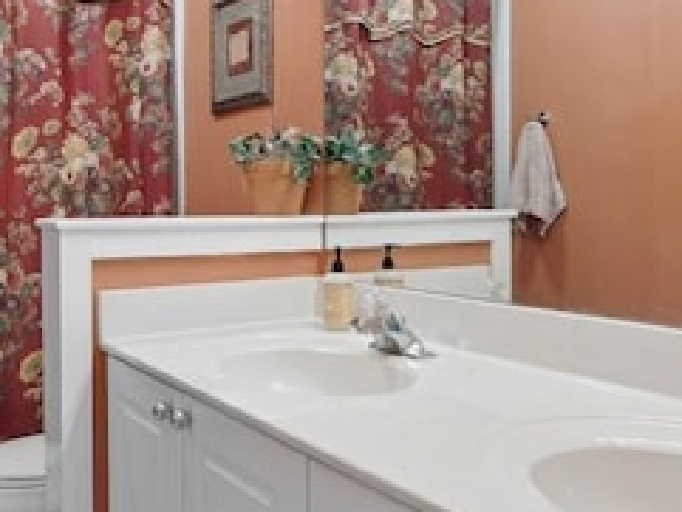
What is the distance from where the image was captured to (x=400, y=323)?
1546mm

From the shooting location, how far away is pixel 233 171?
2308 mm

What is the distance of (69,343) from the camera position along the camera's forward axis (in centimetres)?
157

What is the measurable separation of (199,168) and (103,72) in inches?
17.4

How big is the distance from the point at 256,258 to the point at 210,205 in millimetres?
700

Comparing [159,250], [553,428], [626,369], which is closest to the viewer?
[553,428]

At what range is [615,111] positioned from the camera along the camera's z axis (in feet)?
4.35

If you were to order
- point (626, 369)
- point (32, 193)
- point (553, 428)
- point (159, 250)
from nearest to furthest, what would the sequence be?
point (553, 428) < point (626, 369) < point (159, 250) < point (32, 193)

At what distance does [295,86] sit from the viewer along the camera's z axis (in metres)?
2.04

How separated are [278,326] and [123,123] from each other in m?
1.01

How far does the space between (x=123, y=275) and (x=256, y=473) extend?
0.68 meters

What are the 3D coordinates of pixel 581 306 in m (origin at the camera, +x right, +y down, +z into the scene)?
(0.41, 0.08, 1.38)

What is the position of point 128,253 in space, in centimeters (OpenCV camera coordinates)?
(-47, -1, 162)

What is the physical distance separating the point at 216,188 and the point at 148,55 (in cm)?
50

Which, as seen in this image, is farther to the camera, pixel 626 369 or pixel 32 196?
pixel 32 196

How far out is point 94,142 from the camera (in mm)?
2328

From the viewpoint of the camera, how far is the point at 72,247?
5.07 ft

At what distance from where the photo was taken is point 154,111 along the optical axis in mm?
2416

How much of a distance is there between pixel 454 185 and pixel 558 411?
642mm

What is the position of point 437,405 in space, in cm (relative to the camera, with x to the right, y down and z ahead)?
(14, 22, 116)

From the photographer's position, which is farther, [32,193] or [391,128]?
[32,193]

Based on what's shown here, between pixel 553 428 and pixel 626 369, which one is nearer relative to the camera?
pixel 553 428

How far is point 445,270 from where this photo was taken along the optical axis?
1.69 metres
